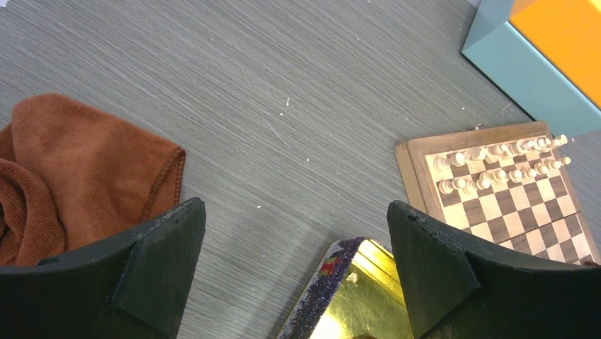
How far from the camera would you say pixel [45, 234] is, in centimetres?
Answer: 18.7
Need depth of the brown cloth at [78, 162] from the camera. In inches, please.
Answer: 8.1
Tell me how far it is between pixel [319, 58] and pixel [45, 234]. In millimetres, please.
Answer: 303
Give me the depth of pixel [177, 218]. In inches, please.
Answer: 4.6
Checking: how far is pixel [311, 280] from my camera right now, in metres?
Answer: 0.282
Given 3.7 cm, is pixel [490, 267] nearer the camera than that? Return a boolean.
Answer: False
